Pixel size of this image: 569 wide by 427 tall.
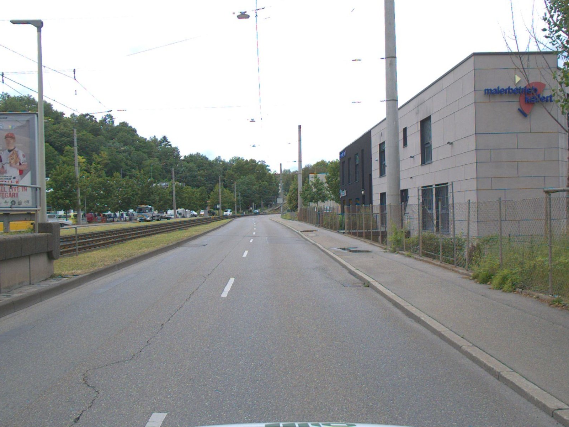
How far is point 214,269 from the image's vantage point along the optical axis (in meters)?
15.2

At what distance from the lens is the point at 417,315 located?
28.7 ft

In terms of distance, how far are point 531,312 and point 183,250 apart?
1614cm

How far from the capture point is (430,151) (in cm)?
3028

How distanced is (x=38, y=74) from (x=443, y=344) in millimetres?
9314

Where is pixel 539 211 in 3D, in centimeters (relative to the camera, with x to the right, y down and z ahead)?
(1044, -6, 2359)

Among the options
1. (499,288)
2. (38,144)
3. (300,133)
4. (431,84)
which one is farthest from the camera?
(300,133)

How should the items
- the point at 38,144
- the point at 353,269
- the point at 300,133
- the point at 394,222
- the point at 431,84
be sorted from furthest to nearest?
1. the point at 300,133
2. the point at 431,84
3. the point at 394,222
4. the point at 353,269
5. the point at 38,144

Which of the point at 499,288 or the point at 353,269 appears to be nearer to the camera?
the point at 499,288

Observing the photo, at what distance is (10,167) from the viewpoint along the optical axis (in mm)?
11884

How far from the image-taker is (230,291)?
11180 millimetres

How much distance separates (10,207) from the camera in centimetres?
1191

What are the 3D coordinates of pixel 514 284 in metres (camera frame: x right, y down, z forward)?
(4.19, 1.23, 10.49)

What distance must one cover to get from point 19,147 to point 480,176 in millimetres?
17811

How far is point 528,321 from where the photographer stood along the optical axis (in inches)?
298

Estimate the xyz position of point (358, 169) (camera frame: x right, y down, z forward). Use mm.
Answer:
(6809, -3825, 52975)

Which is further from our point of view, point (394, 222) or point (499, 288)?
point (394, 222)

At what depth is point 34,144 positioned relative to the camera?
38.9ft

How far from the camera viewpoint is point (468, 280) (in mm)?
12039

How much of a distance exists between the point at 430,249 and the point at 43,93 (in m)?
13.2

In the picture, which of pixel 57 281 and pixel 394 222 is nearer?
pixel 57 281

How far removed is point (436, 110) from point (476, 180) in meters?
6.23

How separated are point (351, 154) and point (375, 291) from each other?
144ft
